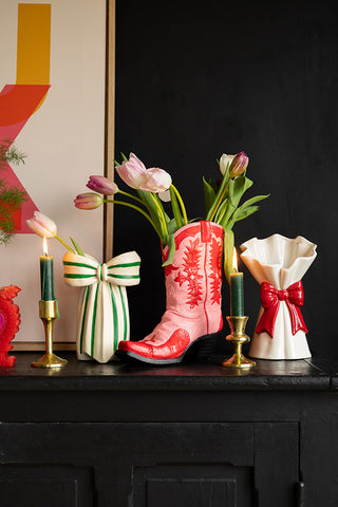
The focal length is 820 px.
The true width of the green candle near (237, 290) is 0.02 meters.
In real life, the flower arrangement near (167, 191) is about 0.33 meters long.
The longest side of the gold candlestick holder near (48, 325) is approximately 0.11 meters.
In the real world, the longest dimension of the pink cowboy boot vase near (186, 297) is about 0.27 meters.
